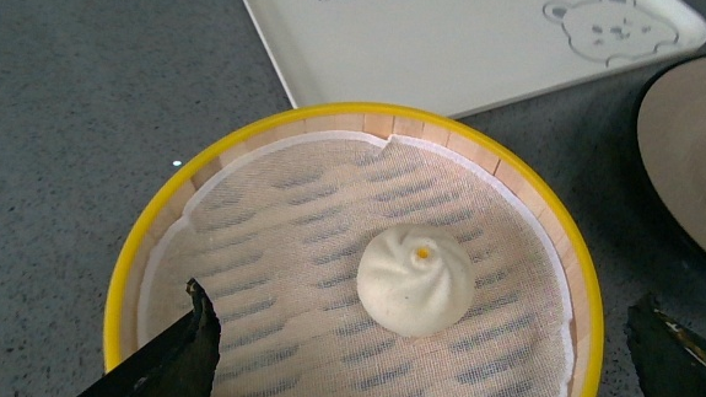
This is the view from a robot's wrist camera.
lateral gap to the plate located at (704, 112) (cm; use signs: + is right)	23
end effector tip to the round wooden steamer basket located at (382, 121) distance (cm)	20
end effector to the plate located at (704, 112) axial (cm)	26
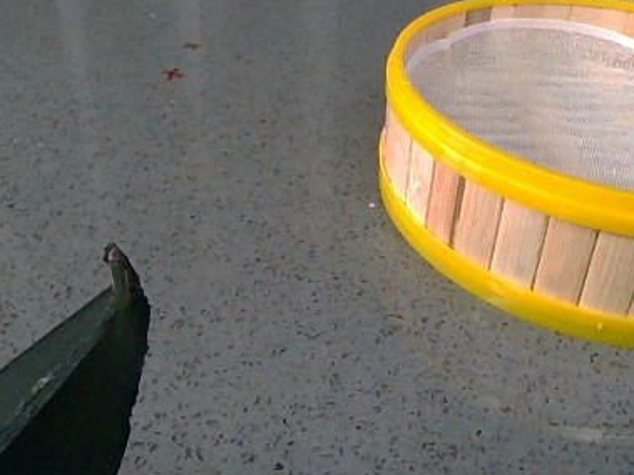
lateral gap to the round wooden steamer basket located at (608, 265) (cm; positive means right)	8
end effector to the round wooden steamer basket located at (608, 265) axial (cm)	11
